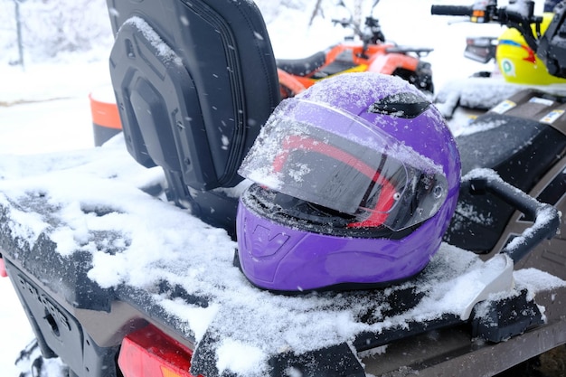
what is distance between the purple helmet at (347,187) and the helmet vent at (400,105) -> around 13.9 cm
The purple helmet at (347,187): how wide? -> around 26.5 cm
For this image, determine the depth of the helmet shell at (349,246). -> around 101.4 cm
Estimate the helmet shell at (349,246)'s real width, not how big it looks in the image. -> around 26.0 cm
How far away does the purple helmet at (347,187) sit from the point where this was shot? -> around 100.4 cm
